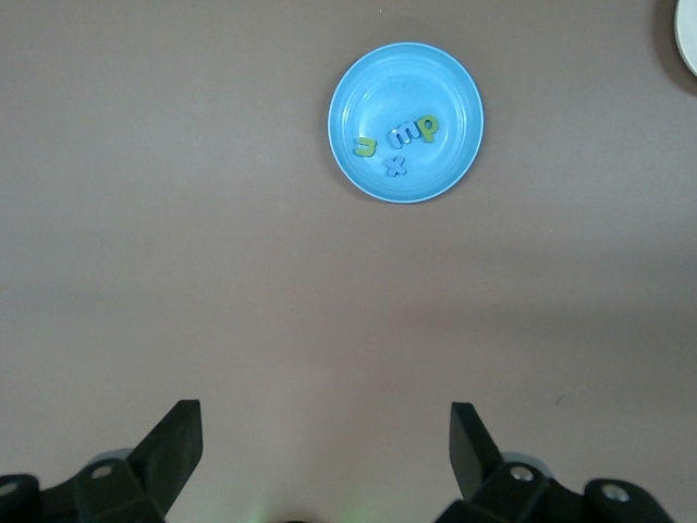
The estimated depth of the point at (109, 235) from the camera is 61.1 cm.
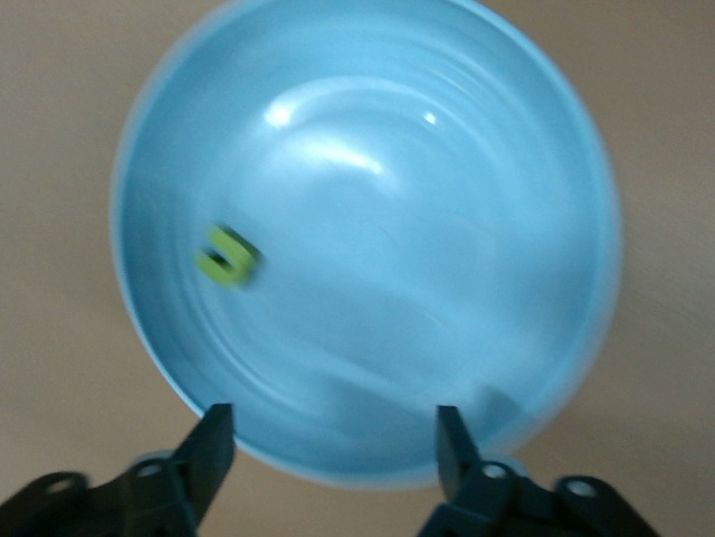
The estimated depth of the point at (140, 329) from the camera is 19.3 cm.
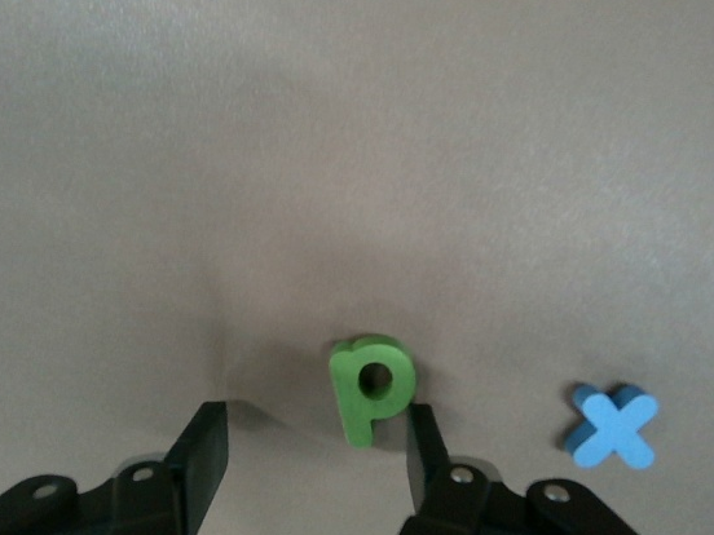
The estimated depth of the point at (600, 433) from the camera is 15.1 cm.
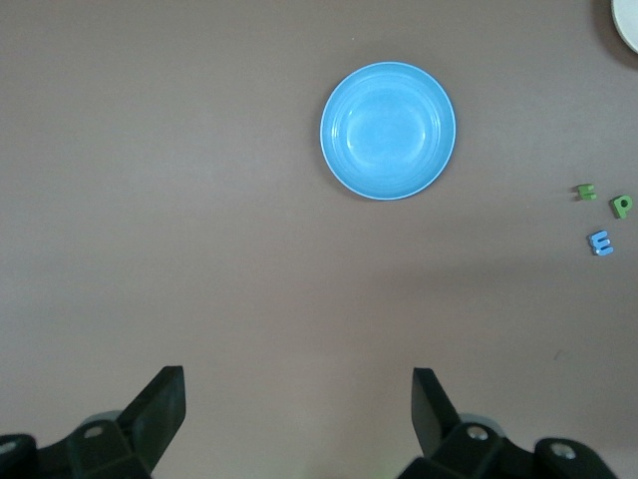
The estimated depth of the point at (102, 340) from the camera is 68.0 cm.
